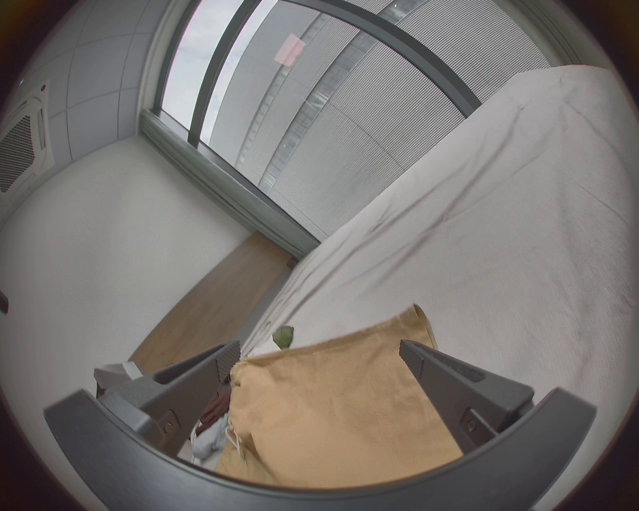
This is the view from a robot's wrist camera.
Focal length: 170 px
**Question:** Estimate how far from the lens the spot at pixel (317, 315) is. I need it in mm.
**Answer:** 458 mm.

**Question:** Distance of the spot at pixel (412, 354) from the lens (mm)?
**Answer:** 77 mm.

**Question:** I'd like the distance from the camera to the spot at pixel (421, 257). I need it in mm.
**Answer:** 270 mm.

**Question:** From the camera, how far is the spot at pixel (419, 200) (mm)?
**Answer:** 418 mm.

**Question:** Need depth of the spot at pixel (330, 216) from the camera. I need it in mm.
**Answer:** 1254 mm.

